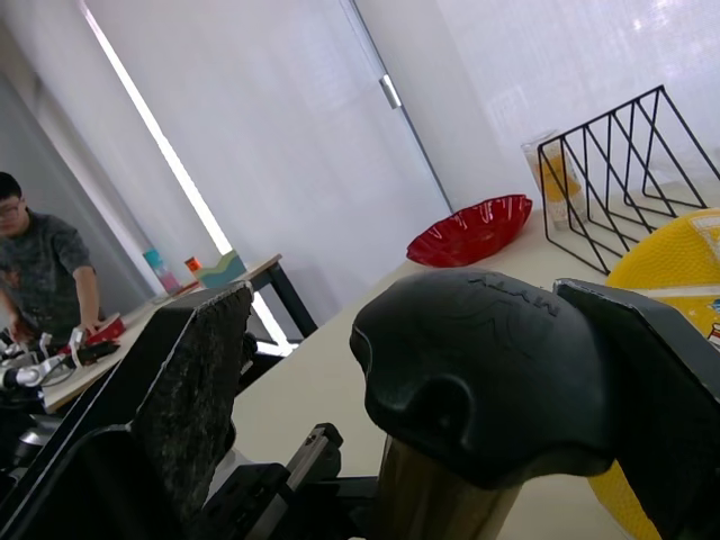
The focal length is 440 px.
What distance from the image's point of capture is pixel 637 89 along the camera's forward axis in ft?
2.165

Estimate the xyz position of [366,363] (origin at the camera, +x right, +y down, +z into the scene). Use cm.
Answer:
(0.1, 1.6, 7.4)

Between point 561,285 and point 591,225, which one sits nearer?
point 561,285

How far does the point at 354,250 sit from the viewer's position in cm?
139.5

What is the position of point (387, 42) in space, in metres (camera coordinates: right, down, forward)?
(0.060, -0.497, 0.965)

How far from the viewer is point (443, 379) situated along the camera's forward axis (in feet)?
0.210

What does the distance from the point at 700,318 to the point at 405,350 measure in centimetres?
19.5

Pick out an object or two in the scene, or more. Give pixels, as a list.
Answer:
- person (41, 271)

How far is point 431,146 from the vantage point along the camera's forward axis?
3.317 ft

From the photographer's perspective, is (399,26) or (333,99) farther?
(333,99)

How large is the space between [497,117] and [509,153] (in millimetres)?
74

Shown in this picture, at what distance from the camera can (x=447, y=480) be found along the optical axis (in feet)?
0.235

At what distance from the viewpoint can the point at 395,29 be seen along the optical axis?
0.935 m

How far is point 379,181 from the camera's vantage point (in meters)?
1.182

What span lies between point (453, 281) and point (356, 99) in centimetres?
111.6

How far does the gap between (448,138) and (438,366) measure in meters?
0.968

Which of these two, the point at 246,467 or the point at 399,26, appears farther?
the point at 399,26

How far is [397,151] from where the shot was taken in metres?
1.089
